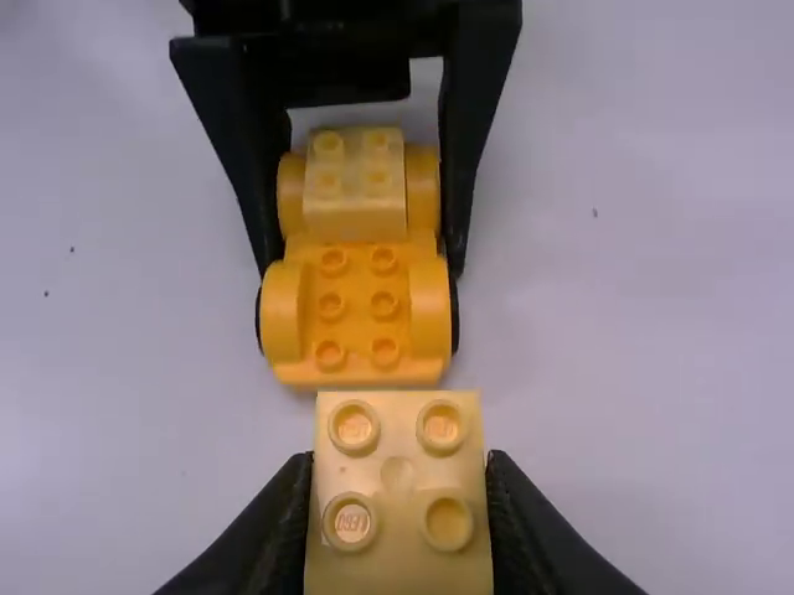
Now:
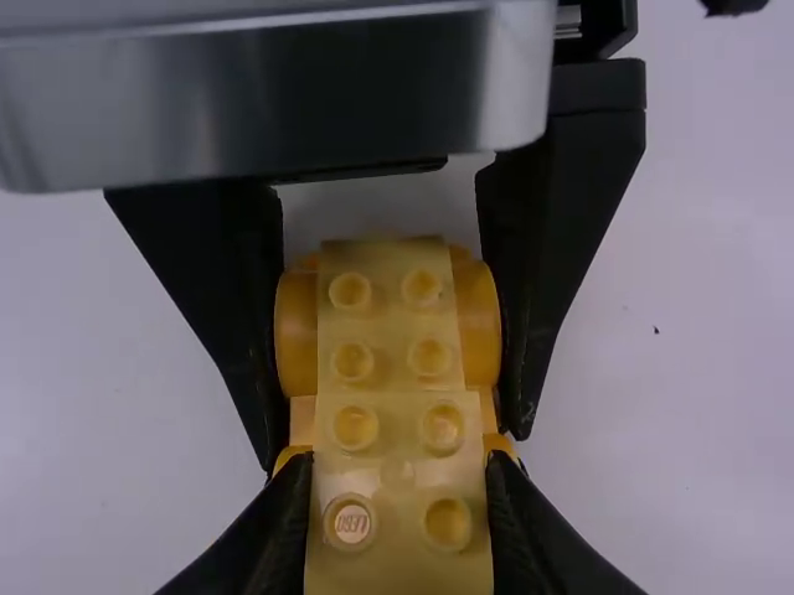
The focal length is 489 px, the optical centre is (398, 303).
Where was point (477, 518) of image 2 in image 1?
moved
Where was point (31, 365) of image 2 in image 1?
[113, 232]
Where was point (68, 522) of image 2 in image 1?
[132, 328]
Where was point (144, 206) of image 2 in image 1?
[204, 67]
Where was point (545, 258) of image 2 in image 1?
[468, 112]
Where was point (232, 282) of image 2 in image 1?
[257, 125]
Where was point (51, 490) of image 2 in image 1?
[121, 308]
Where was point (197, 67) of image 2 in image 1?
out of view
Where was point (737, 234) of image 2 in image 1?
[664, 156]
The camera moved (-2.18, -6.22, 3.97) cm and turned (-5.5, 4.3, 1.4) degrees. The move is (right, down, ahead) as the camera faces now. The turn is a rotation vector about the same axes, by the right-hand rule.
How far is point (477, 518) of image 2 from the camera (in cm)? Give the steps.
Same point in image 1: it moved, so can't triangulate
Estimated depth ~ 8.4 cm
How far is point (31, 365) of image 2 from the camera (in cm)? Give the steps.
Same point in image 1: (113, 232)
Lens distortion: small
Without the rotation = (113, 232) rotated by (5.5, -4.3, -1.4) degrees = (53, 186)
Parallax in y = 186 - 365 = -179 px
Pixels from centre = 186 - 303 = -117 px
Depth = (focal length * move down - pixels from centre * move ahead) / parallax = (489 * (-6.22) - (-117) * 3.97) / (-179) = (-3041.58 - (-464.49)) / (-179) = -2577.09 / (-179) = 14.4 cm
